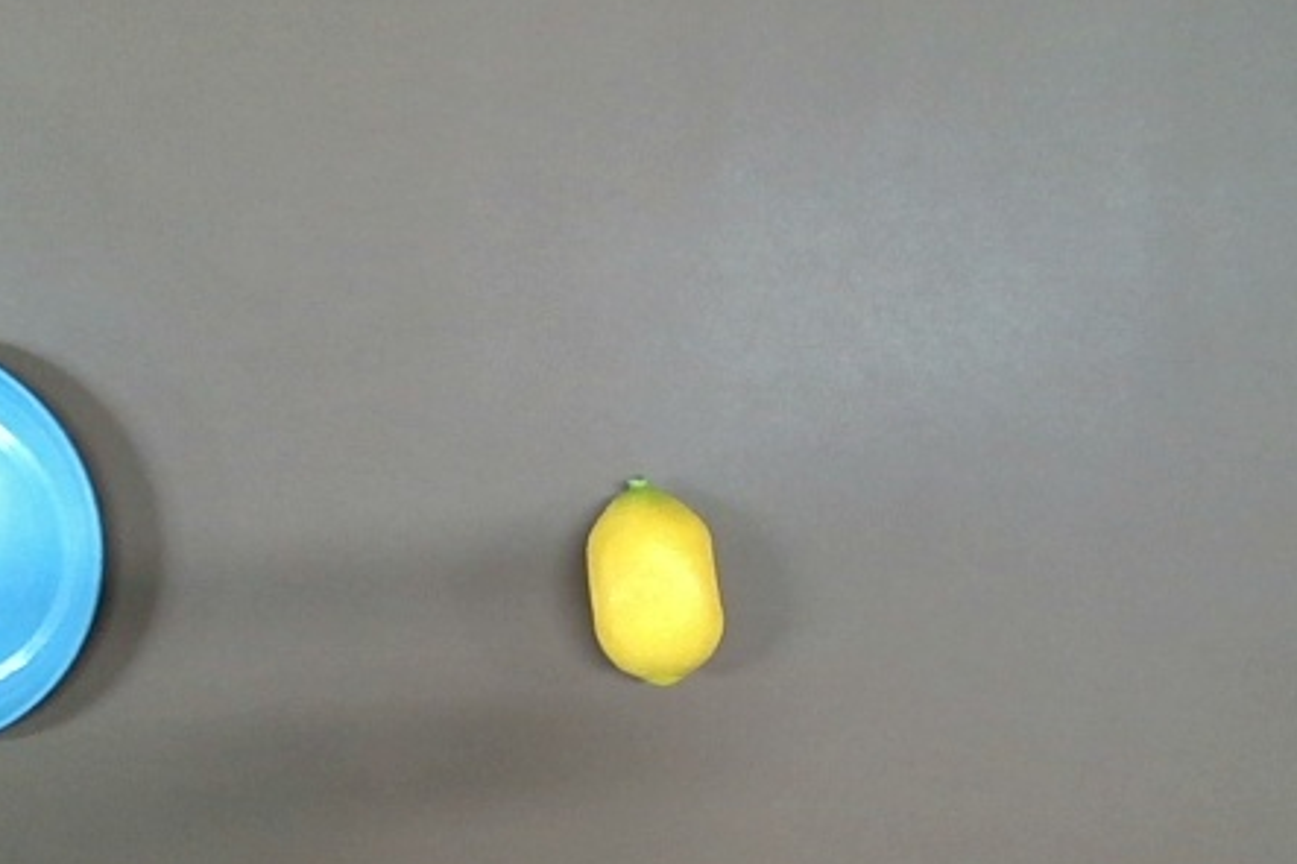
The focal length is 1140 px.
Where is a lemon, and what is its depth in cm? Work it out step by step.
Pixel: (657, 601)
Endpoints: (638, 478), (667, 684)
Apparent span = sqrt((667 - 638)**2 + (684 - 478)**2) = 208 px
Physical span ~ 9.2 cm
Depth = focal length * physical span / apparent span = 1140 * 9.2 / 208 = 50.4 cm
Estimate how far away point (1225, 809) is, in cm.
54.2
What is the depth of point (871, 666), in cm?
54.0
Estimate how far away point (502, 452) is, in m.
0.53
